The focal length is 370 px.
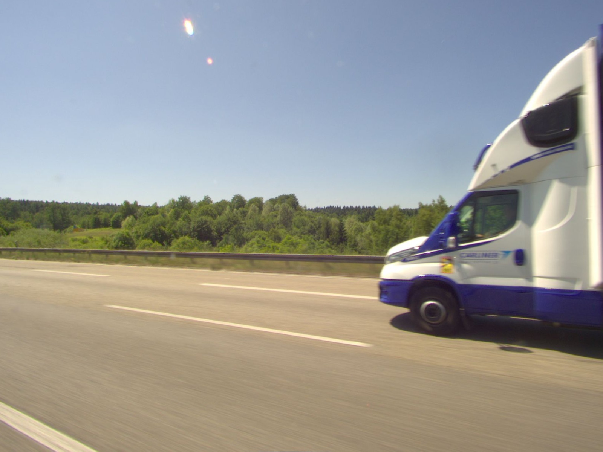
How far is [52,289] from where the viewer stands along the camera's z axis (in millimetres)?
10473

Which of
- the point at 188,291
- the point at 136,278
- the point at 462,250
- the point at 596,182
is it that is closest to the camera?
the point at 596,182

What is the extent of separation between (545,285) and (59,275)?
16.0 metres

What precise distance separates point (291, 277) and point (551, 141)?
1038 centimetres

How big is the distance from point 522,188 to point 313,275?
10524mm

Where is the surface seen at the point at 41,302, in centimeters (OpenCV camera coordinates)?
(-617, 173, 849)

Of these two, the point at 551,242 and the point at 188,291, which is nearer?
the point at 551,242

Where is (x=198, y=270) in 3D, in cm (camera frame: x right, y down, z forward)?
(-492, 203, 1746)

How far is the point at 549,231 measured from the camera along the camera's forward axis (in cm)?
492

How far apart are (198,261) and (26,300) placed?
1080 cm

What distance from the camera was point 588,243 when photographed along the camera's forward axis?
481cm

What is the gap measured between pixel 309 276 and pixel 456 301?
30.2ft

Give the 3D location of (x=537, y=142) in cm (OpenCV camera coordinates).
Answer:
(325, -111, 527)

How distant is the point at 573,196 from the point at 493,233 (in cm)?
106

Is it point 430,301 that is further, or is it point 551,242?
point 430,301

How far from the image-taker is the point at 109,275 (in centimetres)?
1452

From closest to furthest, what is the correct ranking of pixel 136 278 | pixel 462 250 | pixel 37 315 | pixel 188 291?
pixel 462 250 → pixel 37 315 → pixel 188 291 → pixel 136 278

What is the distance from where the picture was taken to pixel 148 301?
8.68m

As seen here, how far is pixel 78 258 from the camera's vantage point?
24.0 m

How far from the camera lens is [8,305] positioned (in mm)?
7997

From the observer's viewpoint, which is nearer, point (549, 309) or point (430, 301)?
point (549, 309)

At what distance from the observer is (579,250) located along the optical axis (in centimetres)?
484

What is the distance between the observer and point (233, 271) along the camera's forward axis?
672 inches
